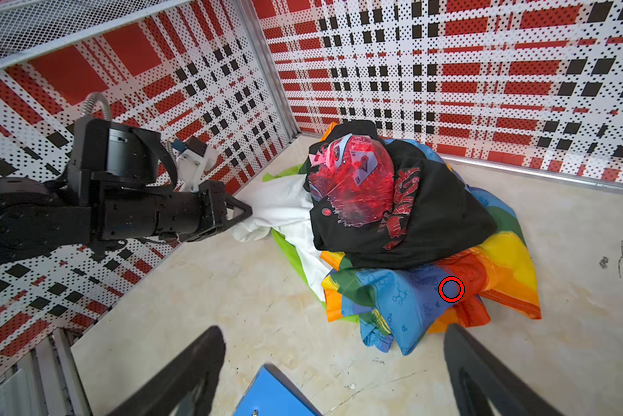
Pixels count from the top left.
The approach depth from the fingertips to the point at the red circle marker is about 132 millimetres.
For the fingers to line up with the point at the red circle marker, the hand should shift 129 millimetres right.
